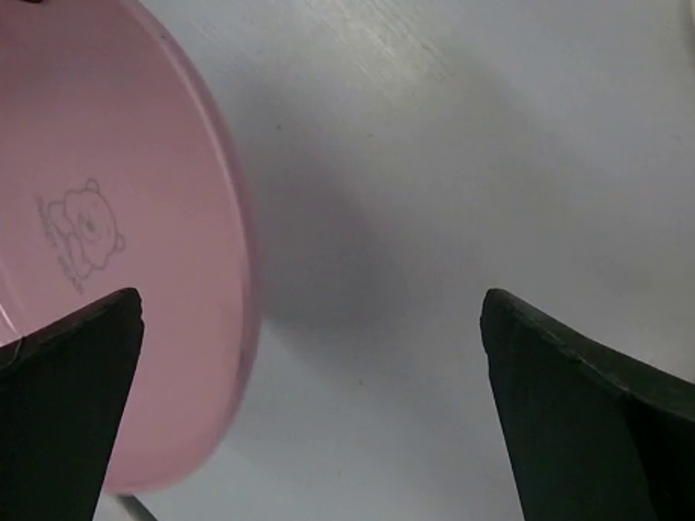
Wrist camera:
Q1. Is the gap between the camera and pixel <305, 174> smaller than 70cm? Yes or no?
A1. yes

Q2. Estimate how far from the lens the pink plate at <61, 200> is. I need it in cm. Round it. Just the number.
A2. 23

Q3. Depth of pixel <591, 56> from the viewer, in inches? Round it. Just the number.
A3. 14

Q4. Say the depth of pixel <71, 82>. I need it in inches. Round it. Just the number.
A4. 8

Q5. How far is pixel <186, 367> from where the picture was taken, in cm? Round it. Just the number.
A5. 21

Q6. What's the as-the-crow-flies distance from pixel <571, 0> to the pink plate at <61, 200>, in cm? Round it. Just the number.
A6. 31

